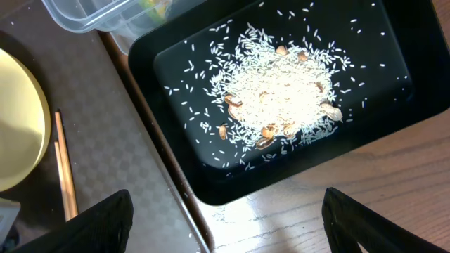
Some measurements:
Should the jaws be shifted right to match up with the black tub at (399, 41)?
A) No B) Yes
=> B)
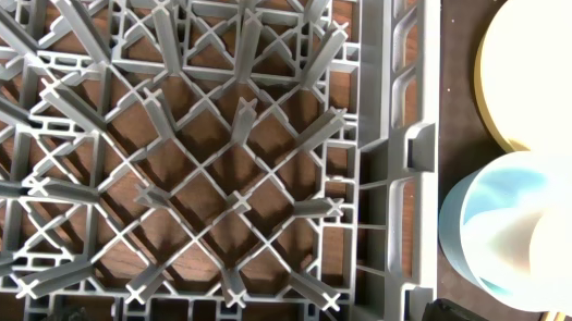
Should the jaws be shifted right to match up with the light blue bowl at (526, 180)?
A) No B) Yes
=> B)
